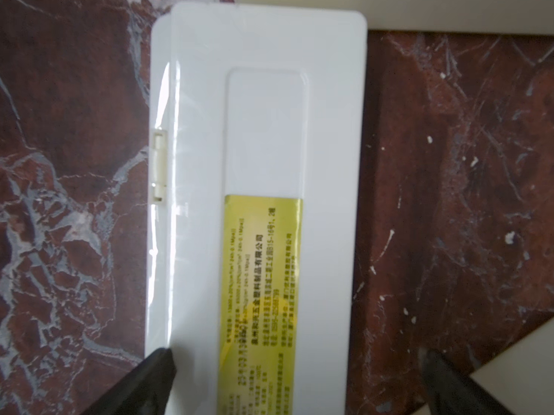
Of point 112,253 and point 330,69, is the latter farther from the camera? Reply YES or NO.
NO.
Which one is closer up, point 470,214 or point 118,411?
point 118,411
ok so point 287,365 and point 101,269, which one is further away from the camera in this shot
point 101,269
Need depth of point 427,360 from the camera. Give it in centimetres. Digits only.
8.6
